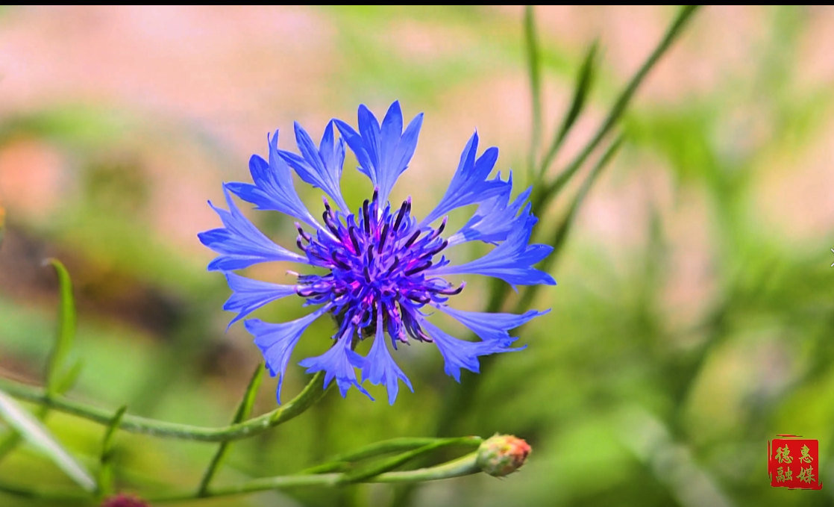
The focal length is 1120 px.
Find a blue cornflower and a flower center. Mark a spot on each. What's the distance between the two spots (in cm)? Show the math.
Blue cornflower: at (374, 252), depth ≈ 14.2 cm
Flower center: at (374, 268), depth ≈ 14.0 cm
Gap in the image plane ≈ 0.2 cm
Depth gap = 14.2 - 14.0 = 0.2 cm
Total distance = sqrt(gap in the image plane^2 + depth gap^2) = sqrt(0.2^2 + 0.2^2) = 0.3 cm
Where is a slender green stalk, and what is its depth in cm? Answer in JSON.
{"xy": [337, 480], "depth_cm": 14.0}
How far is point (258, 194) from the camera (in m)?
0.130
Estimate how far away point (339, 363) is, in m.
0.123
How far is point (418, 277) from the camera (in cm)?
14.2
